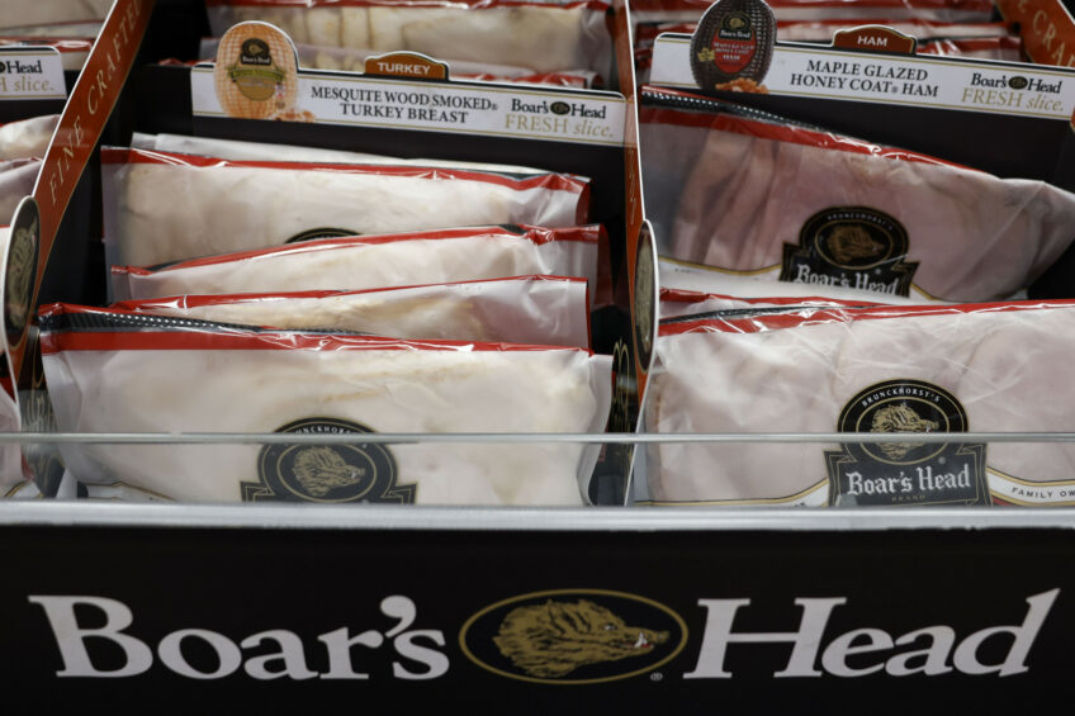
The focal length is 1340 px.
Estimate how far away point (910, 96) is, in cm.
70.8
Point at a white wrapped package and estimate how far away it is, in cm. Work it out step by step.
Pixel: (320, 401)
Endpoints: (50, 389), (601, 427)
Apparent size = sqrt((601 - 50)^2 + (427 - 389)^2) = 552 px
Actual size ≈ 24.0 cm
Depth = focal length * actual size / apparent size = 1340 * 24.0 / 552 = 58.3 cm
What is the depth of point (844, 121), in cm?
72.7
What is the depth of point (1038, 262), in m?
0.735
